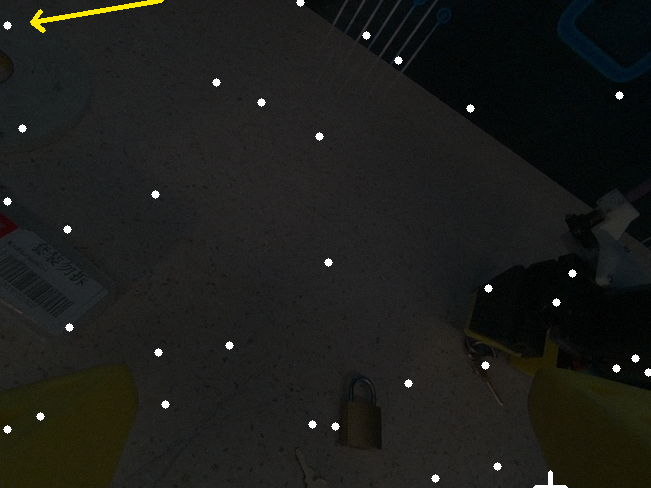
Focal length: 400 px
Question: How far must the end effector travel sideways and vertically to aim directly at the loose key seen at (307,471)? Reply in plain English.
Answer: Along its own axes, the gripper should go toward the loose key seen at (307,471) by 12 mm to the left and 133 mm down.

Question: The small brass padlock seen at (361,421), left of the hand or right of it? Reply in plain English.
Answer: Relative to my fingers, the small brass padlock seen at (361,421) is on my right.

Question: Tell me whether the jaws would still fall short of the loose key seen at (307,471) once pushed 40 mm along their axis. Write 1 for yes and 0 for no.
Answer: 1

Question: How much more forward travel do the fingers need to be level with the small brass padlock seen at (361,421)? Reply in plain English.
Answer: The forward offset of the small brass padlock seen at (361,421) from the gripper's fingertips along the gripper's pointing direction is 93 mm.

